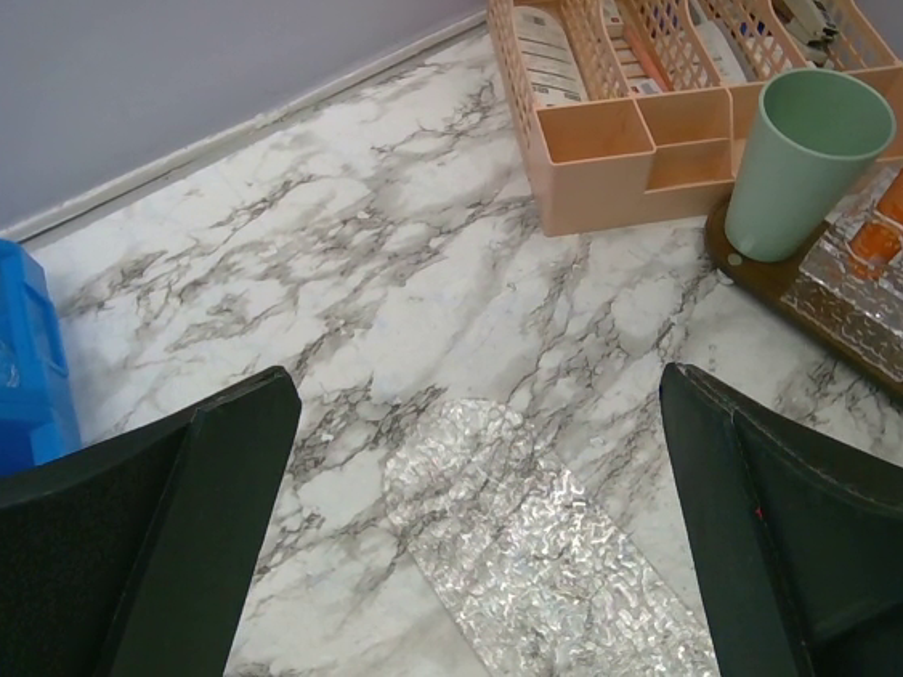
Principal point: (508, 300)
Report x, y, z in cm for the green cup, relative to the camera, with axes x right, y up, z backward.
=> (22.9, 12.4, -45.8)
